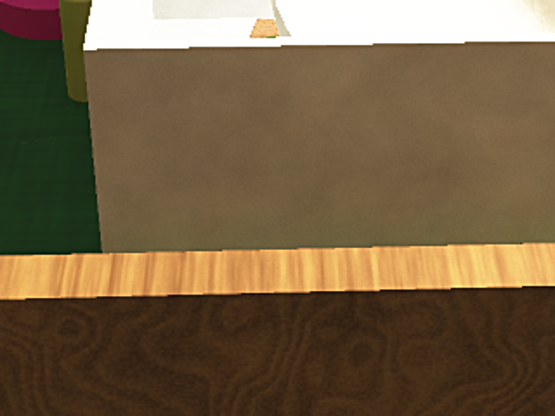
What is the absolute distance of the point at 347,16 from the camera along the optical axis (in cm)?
74.5

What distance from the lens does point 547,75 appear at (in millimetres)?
615

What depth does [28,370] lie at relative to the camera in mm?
438

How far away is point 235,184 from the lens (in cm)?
64.3

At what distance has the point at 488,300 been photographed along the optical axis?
16.77 inches

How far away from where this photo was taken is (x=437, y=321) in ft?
1.410
